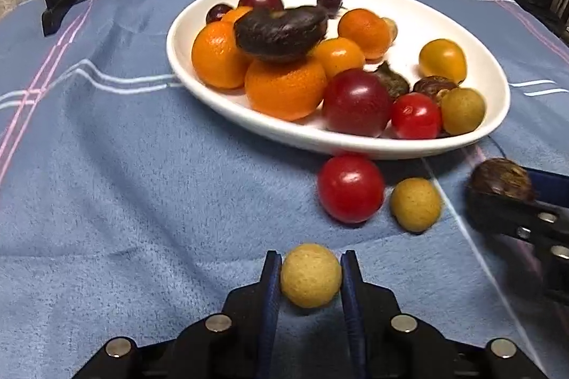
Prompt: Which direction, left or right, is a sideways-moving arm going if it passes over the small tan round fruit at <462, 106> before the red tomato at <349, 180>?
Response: left

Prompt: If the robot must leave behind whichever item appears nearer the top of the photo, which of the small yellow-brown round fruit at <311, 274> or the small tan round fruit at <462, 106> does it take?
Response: the small yellow-brown round fruit

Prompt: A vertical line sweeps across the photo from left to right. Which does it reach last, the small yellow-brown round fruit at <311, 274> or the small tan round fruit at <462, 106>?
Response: the small tan round fruit

